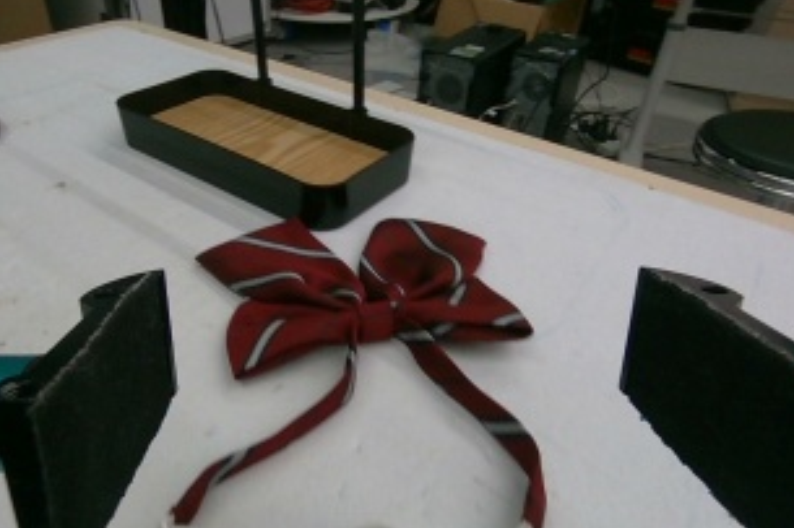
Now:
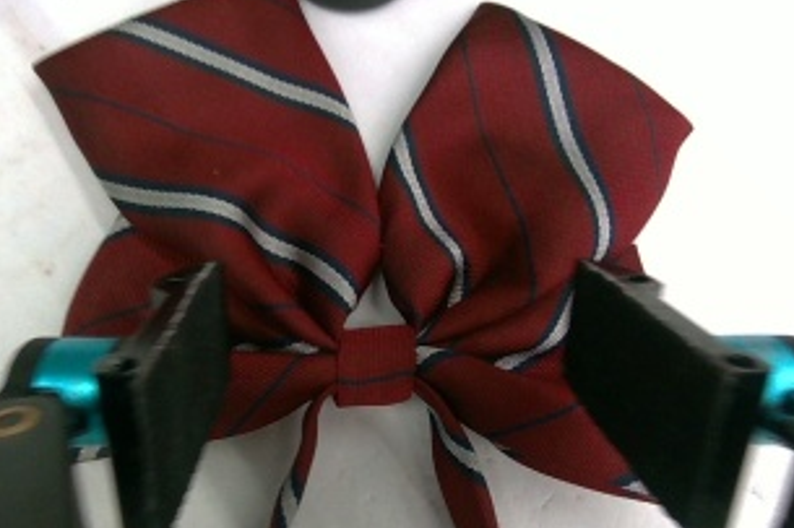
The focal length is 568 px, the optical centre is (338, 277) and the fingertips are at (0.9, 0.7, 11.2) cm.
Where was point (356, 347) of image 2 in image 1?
[365, 307]
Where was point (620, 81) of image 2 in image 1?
[449, 229]
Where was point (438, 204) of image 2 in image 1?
[383, 273]
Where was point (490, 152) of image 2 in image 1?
[401, 255]
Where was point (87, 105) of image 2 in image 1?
[221, 263]
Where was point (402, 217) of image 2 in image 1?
[369, 279]
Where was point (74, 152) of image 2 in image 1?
[214, 286]
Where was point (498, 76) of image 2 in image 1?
[397, 234]
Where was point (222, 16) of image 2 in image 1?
[273, 234]
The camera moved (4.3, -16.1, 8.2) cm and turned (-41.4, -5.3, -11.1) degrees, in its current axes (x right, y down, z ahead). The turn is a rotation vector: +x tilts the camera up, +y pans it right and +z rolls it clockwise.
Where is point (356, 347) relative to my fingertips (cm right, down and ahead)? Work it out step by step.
Same point in image 1: (365, 307)
Lens distortion: small
Corrected for the turn = (365, 307) rotated by (41.4, 5.3, 11.1) degrees = (476, -158)
Shift in y = -158 − 347 = -505 px
Pixels from centre = -158 − 277 = -435 px
Depth = (focal length × move down − pixels from centre × move ahead) ÷ shift = (568 × (-16.1) − (-435) × 8.2) ÷ (-505) = (-9144.8 − (-3567)) ÷ (-505) = -5577.8 ÷ (-505) = 11.0 cm
Right of the camera = (x − centre x) × depth ÷ focal length = (356 − 338) × 11.0 ÷ 568 = 0.3 cm
Down from the camera = (y − centre y) × depth ÷ focal length = (347 − 277) × 11.0 ÷ 568 = 1.4 cm
Offset = (right, down, depth) − fingertips = (0.3, 1.4, 11.0) − (0.9, 0.7, 11.2) = (-0.6, 0.7, -0.2) cm
Would the fingertips close on that exact spot? yes
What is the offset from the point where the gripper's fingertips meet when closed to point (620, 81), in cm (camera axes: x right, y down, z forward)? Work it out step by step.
Same point in image 1: (449, 229)
Lens distortion: small
Corrected for the turn = (449, 229) rotated by (41.4, 5.3, 11.1) degrees = (631, -276)
Shift in y = -276 − 81 = -357 px
Pixels from centre = -276 − 277 = -553 px
Depth = (focal length × move down − pixels from centre × move ahead) ÷ shift = (568 × (-16.1) − (-553) × 8.2) ÷ (-357) = (-9144.8 − (-4534.6)) ÷ (-357) = -4610.2 ÷ (-357) = 12.9 cm
Right of the camera = (x − centre x) × depth ÷ focal length = (620 − 338) × 12.9 ÷ 568 = 6.4 cm
Down from the camera = (y − centre y) × depth ÷ focal length = (81 − 277) × 12.9 ÷ 568 = -4.5 cm
Offset = (right, down, depth) − fingertips = (6.4, -4.5, 12.9) − (0.9, 0.7, 11.2) = (5.5, -5.2, 1.7) cm
Would the fingertips close on that exact spot? no
